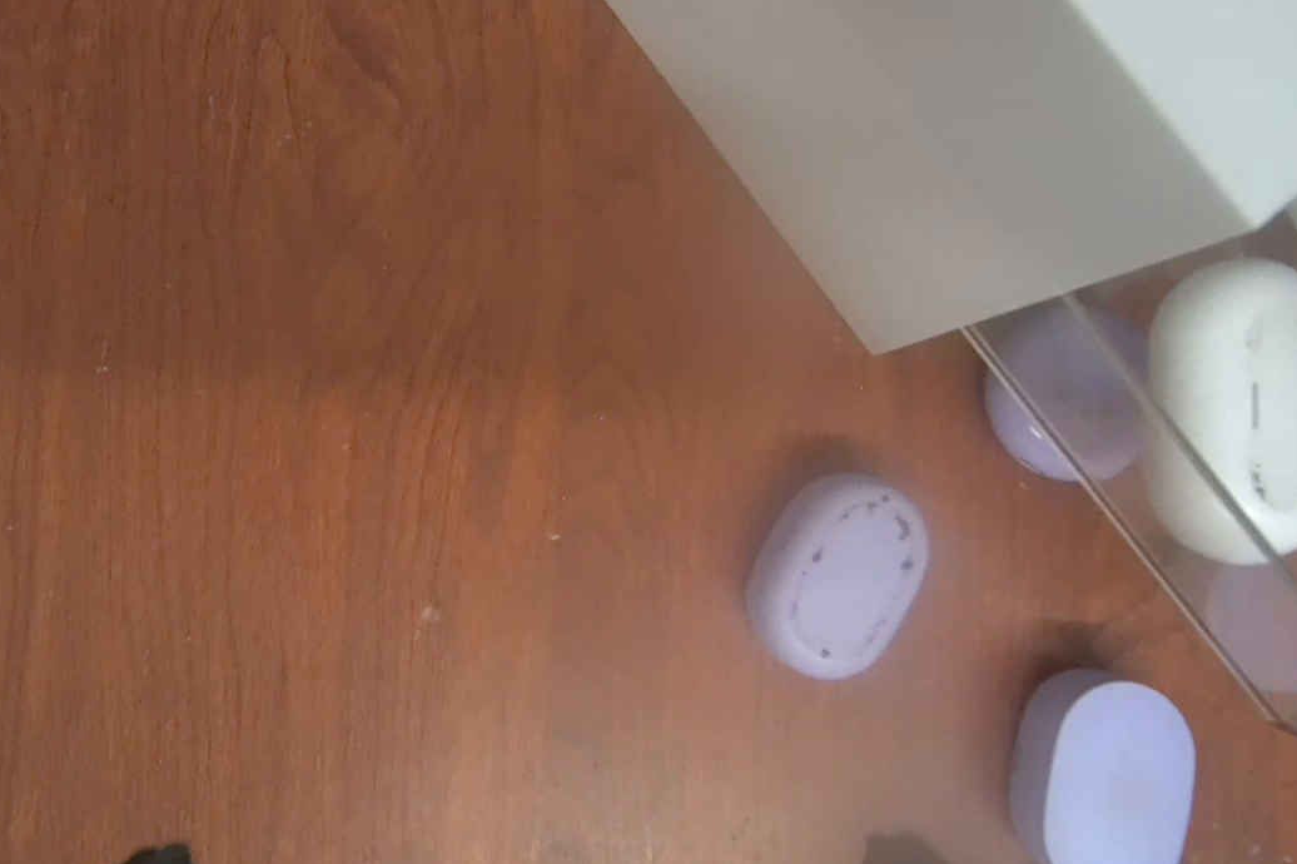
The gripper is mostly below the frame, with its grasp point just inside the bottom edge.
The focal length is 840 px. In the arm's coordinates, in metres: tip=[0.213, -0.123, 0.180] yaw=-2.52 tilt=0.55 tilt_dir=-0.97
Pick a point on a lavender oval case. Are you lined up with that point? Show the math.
Lavender oval case: pixel (1107, 741)
Going straight down, the gripper lands at: (530, 602)
Offset right in the image ≈ 0.165 m
Offset up in the image ≈ -0.034 m
Image right, in the arm's axes = (cos(yaw), sin(yaw)) = (cos(-2.52), sin(-2.52)) = (-0.813, -0.582)
Image up, in the arm's axes = (-sin(yaw), cos(yaw)) = (0.582, -0.813)
Move = offset right · image right + offset up · image up = 0.165 · (-0.813, -0.582) + (-0.034) · (0.582, -0.813) = (-0.154, -0.068) m
Goal = tip + move = (0.213, -0.123) + (-0.154, -0.068) = (0.059, -0.191) m
Distance to move = √((-0.154)² + (-0.068)²) = 0.168 m
Lined up (within 0.02 m)? 0.168 ≥ 0.02, so no
